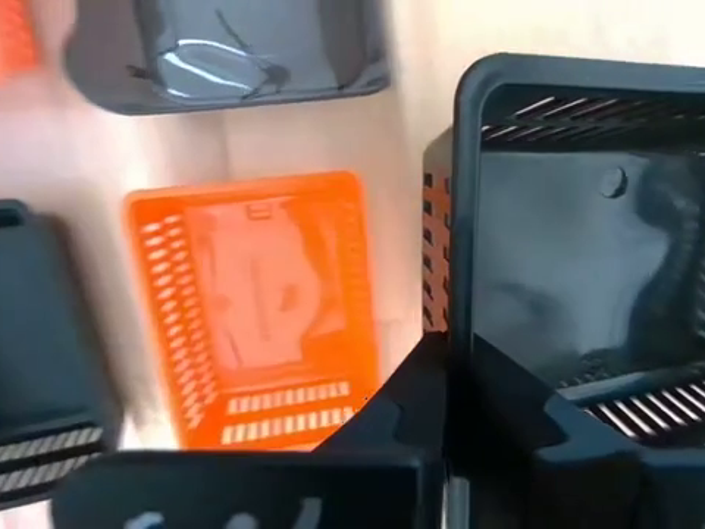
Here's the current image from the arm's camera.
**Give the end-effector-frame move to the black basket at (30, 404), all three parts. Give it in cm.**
Left 24.1 cm / down 12.3 cm / forward 14.2 cm

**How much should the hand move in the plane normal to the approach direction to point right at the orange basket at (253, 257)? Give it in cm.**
Left 10.8 cm / down 4.2 cm

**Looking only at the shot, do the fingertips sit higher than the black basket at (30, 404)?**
Yes

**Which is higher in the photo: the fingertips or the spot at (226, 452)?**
The fingertips

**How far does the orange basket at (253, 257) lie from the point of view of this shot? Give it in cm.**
Around 29.3 cm

